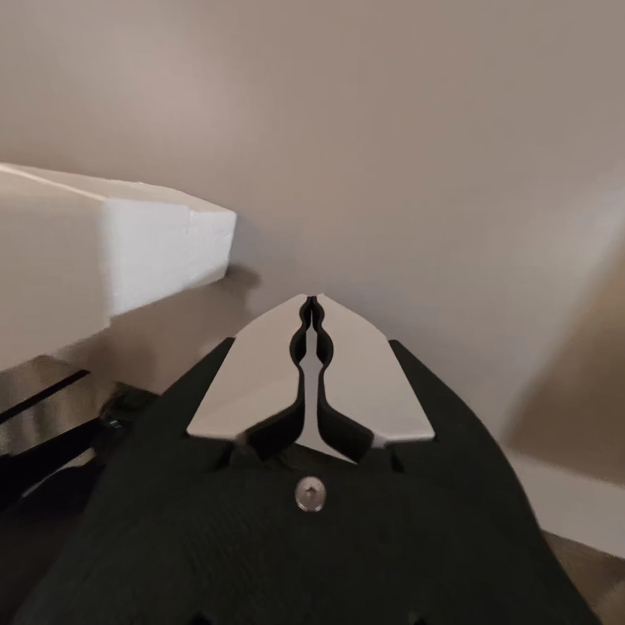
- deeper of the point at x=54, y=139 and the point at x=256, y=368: point at x=54, y=139
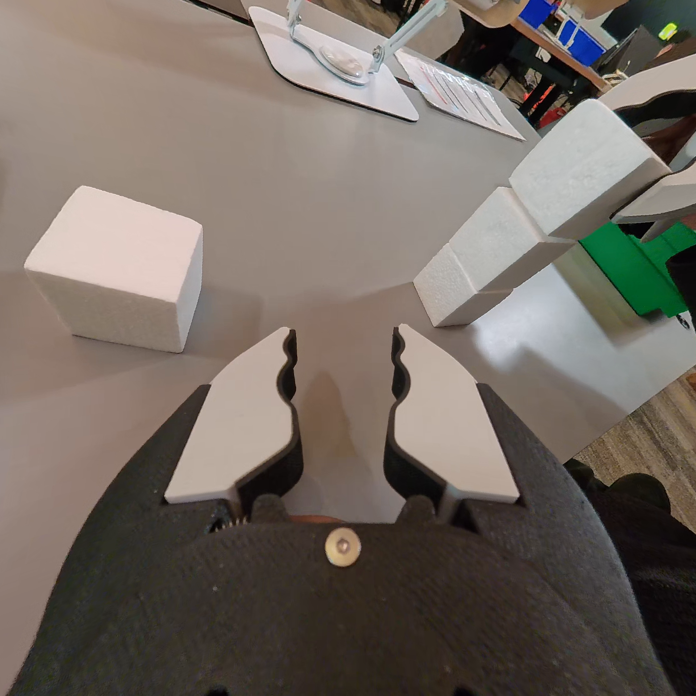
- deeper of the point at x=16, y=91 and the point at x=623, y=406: point at x=623, y=406
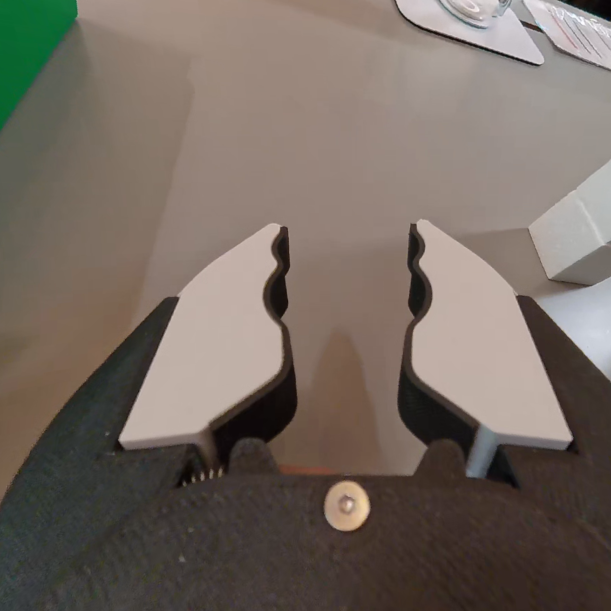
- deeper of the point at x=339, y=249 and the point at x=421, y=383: point at x=339, y=249
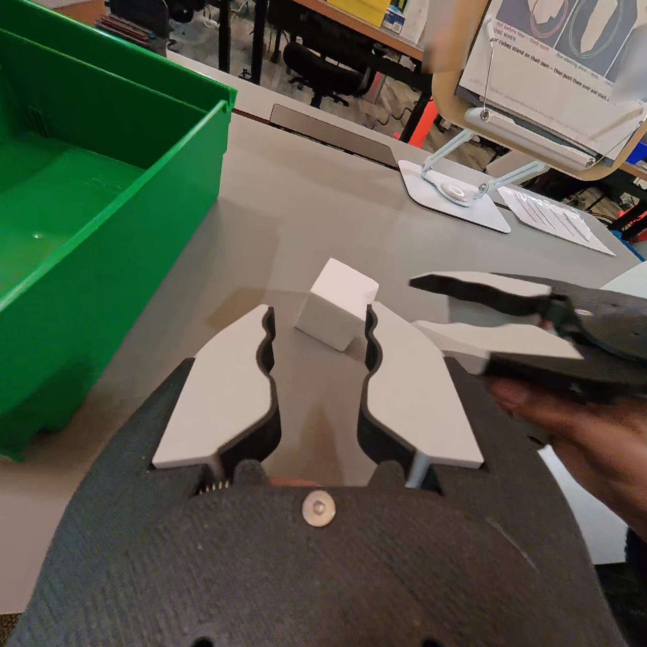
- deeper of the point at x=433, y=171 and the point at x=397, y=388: point at x=433, y=171
